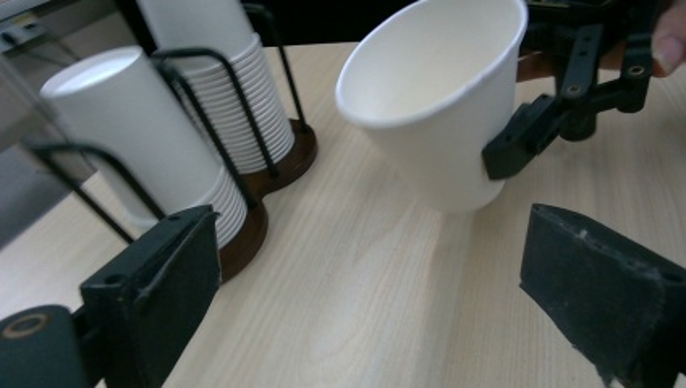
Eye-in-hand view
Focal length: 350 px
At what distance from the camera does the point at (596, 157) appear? 10.6 inches
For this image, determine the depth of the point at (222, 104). 10.4 inches
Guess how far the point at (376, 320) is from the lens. 8.3 inches
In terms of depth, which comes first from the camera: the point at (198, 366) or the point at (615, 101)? the point at (615, 101)
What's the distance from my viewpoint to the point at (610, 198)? 9.5 inches
